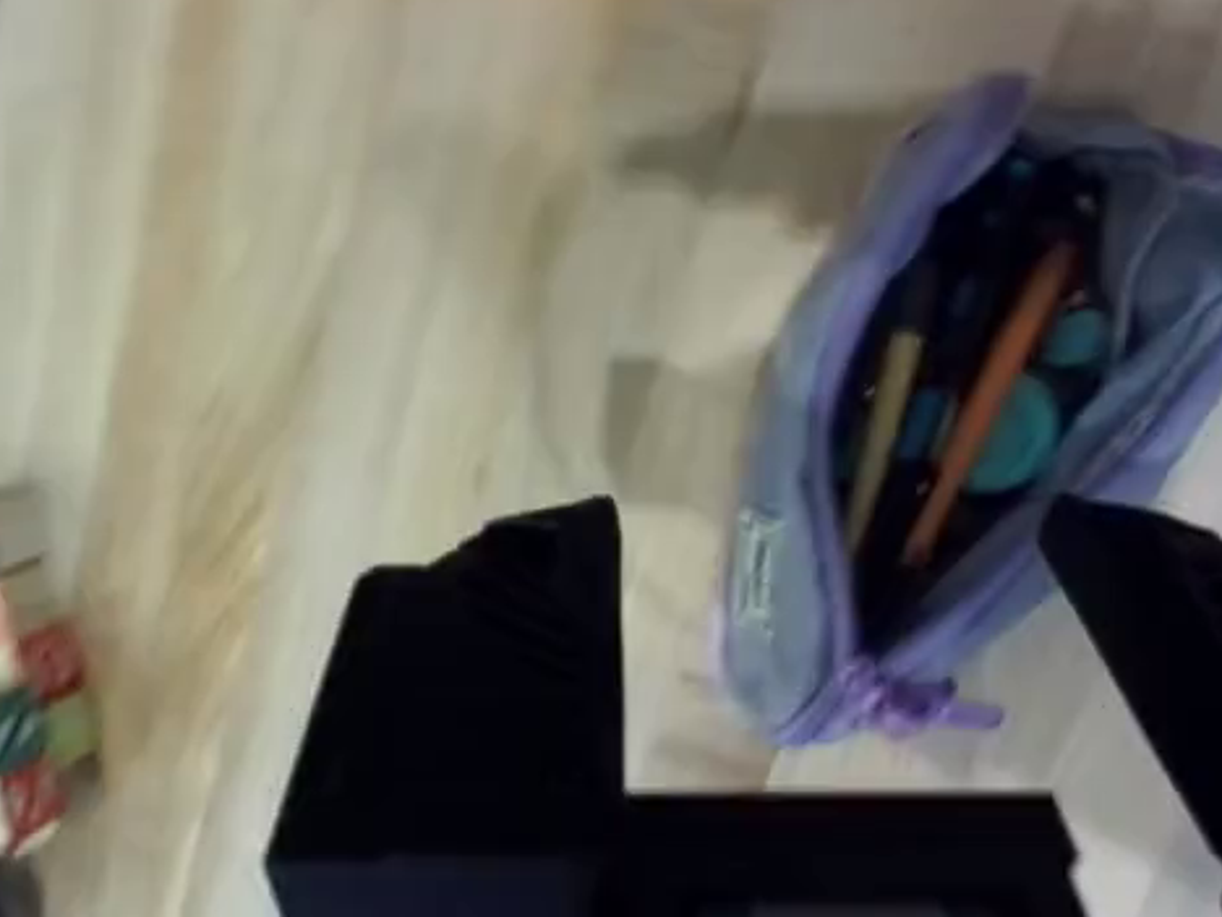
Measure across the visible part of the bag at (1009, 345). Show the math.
Physical size ≈ 20.3 cm
Edges: (765, 730), (1148, 128)
Size in the image = √((1148 - 765)² + (730 - 128)²) = 714 px
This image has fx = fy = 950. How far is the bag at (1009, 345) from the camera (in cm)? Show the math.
Distance = focal length × physical size / size in the image = 950 × 20.3 / 714 = 27.0 cm
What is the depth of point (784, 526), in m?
0.281
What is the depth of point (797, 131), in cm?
32.7
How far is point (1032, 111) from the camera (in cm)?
30.8
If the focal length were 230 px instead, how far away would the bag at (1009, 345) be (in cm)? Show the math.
Distance = focal length × physical size / size in the image = 230 × 20.3 / 714 = 6.5 cm
